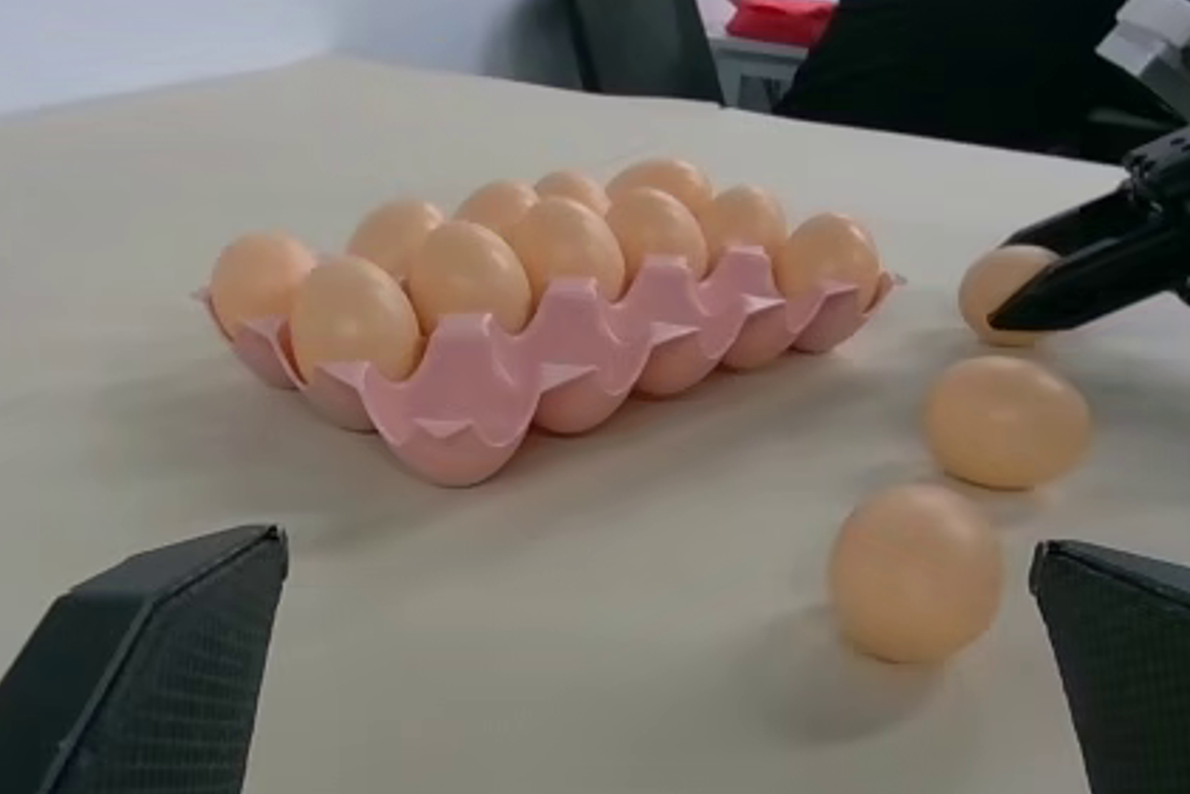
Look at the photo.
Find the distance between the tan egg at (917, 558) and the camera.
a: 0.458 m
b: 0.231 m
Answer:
b
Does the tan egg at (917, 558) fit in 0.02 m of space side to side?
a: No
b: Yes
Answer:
a
